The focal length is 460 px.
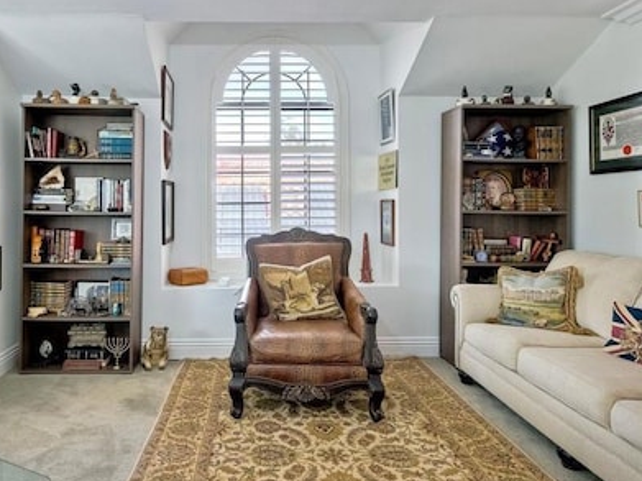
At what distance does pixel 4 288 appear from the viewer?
122 inches

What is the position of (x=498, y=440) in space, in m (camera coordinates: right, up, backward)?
(0.88, -1.03, -2.65)

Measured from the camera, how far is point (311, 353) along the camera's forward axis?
8.92ft

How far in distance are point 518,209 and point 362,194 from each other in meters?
1.22

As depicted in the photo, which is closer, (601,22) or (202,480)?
(202,480)

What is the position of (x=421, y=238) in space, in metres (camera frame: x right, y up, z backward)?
(0.78, 0.03, -3.97)

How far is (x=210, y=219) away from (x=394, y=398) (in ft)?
6.69

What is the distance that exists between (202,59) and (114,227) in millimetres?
1668

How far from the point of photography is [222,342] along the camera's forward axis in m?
3.70

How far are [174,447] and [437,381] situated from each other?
6.18ft

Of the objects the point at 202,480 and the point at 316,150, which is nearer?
the point at 202,480

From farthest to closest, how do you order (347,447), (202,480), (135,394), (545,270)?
(545,270) > (135,394) > (347,447) > (202,480)

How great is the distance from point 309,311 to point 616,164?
231 cm

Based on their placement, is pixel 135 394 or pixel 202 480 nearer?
pixel 202 480

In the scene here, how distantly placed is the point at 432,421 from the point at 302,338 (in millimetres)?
856

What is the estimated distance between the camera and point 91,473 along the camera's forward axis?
6.77ft

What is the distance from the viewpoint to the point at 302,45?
13.3 feet

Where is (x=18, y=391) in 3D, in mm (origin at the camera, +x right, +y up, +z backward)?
(-2006, -1005, -2850)

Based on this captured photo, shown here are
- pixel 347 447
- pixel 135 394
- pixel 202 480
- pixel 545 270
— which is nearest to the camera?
pixel 202 480

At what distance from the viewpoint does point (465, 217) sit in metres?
4.02

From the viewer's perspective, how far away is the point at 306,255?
340 cm

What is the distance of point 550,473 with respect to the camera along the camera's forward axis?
239 cm

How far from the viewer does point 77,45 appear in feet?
9.67
